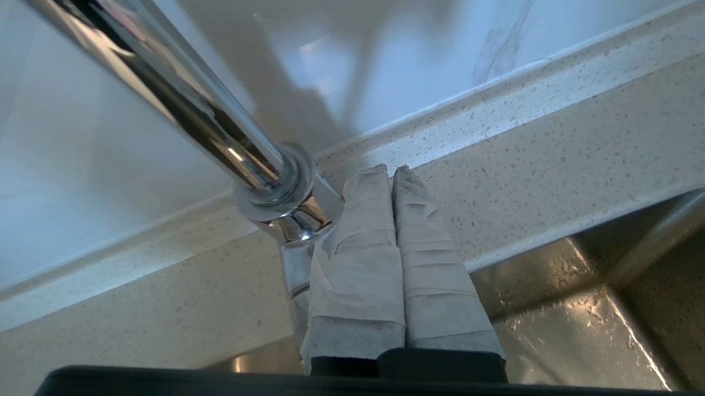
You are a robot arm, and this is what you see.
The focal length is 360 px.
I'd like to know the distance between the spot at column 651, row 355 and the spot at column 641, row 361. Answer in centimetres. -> ~1.2 centimetres
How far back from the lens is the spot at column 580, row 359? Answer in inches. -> ~15.1 inches
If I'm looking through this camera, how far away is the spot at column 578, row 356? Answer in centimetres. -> ~38.6 centimetres
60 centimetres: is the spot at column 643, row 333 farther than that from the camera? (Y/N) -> N
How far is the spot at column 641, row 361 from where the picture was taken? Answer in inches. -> ~14.4 inches
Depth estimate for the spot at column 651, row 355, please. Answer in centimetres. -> ~36.6 centimetres
